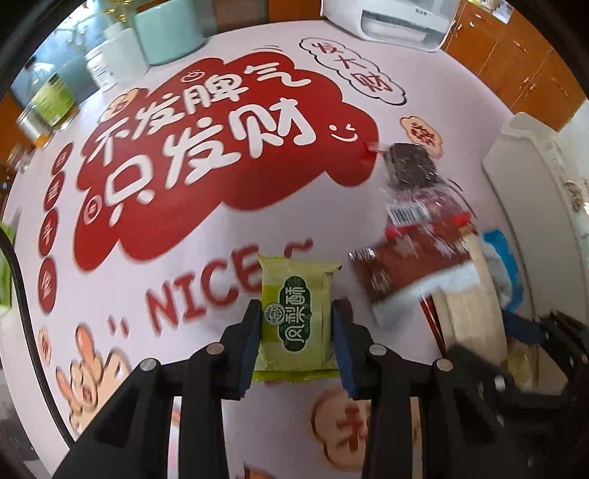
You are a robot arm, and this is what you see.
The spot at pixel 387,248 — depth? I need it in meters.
Approximately 0.139m.

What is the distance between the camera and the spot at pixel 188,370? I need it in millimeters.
Approximately 60mm.

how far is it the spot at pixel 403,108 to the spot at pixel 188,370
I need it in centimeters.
Approximately 29.2cm.

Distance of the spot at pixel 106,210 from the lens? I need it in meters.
Approximately 0.154m.

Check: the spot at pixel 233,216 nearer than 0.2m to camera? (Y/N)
Y.

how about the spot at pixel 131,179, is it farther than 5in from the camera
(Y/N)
Y.

